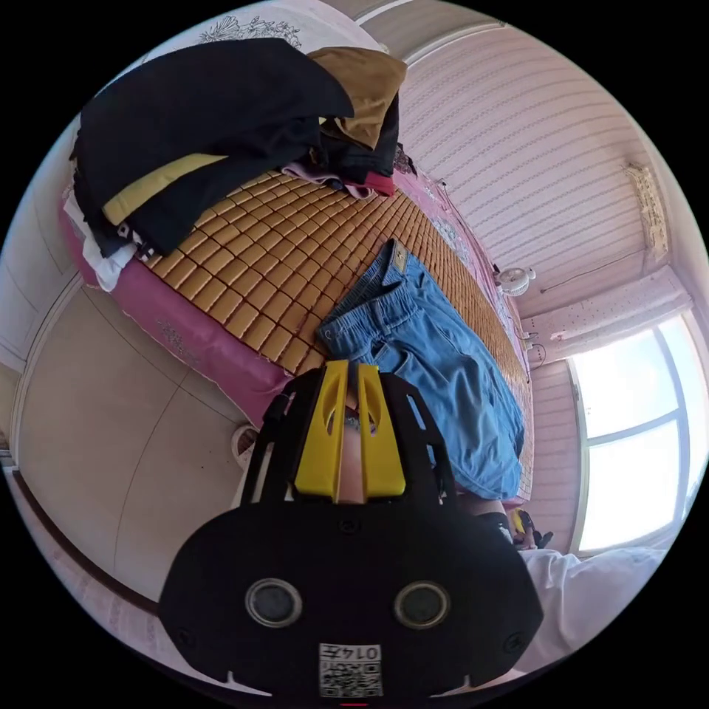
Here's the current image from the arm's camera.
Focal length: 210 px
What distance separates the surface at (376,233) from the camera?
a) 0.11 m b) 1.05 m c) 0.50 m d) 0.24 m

c

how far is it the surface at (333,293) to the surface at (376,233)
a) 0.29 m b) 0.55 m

a

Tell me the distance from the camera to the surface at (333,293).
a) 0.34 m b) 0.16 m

a

